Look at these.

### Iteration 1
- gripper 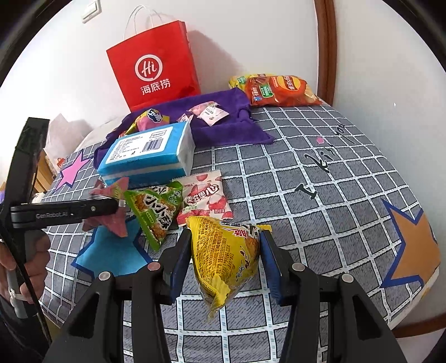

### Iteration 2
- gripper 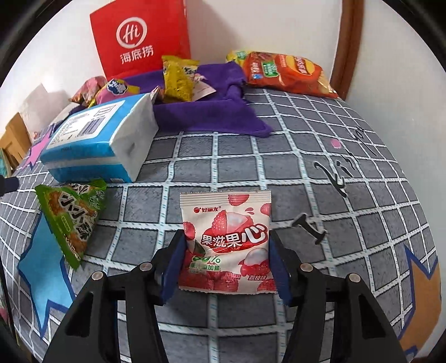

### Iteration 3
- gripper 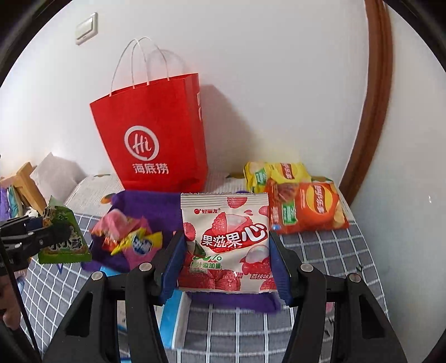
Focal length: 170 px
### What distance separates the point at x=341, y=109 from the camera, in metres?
From the look of it, the point at x=341, y=109 is 0.359 m from the camera.

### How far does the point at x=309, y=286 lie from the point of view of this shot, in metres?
The distance from the camera to the point at x=309, y=286 is 0.061 m.

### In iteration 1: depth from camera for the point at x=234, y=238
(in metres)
From the look of it, the point at x=234, y=238 is 0.100 m from the camera.

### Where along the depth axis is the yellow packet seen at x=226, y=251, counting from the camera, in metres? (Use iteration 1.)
Relative to the camera, the yellow packet seen at x=226, y=251 sits at a depth of 0.092 m.

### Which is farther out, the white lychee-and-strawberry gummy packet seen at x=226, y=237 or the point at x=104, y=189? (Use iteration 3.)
Measured from the camera, the farther of the white lychee-and-strawberry gummy packet seen at x=226, y=237 and the point at x=104, y=189 is the point at x=104, y=189.

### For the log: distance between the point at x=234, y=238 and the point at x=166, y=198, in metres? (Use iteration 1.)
The vector from the point at x=234, y=238 to the point at x=166, y=198 has a length of 0.124 m.

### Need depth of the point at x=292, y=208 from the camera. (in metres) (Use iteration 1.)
Along the camera's viewing axis, the point at x=292, y=208 is 0.193 m out.

